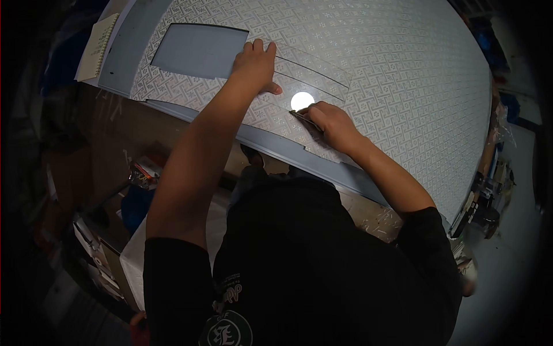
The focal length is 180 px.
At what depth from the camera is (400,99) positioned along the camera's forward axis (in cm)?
40.0

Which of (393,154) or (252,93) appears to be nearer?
(252,93)

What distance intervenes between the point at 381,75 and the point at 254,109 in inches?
14.46

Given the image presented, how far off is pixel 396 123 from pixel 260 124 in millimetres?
393

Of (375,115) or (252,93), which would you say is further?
(375,115)

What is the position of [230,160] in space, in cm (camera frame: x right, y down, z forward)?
(-38.8, -8.3, 146.3)

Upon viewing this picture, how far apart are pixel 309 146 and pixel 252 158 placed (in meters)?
0.91

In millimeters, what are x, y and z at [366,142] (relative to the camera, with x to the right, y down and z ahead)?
(191, -60, 342)

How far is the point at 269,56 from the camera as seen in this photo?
1.020 ft

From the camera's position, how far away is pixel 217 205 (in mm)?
1207

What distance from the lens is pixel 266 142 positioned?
1.477ft

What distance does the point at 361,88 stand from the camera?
1.290 feet

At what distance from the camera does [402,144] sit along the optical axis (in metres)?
0.44

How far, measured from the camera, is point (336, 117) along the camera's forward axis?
0.33m

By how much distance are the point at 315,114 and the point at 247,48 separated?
20.4 centimetres

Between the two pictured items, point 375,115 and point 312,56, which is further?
point 375,115

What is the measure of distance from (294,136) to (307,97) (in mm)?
1302

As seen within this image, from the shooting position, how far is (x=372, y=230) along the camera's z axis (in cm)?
160.9

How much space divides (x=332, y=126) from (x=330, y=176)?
18.6cm

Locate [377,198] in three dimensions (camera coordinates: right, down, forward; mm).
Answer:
(315, 88, 488)

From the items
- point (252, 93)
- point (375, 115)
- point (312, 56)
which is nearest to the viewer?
point (252, 93)

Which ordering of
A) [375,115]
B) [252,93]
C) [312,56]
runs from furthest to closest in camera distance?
[375,115]
[312,56]
[252,93]

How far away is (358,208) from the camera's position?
1584 mm
